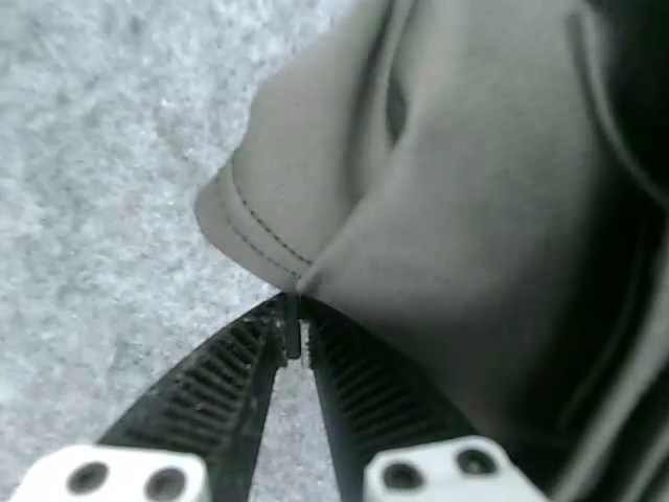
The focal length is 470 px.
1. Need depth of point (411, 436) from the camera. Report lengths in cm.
8.4
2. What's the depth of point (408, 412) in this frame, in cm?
9.0
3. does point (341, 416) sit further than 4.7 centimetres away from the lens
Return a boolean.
true
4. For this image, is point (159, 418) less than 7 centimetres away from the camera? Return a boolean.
false
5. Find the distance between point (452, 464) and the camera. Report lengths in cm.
7.5
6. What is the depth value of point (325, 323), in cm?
11.8
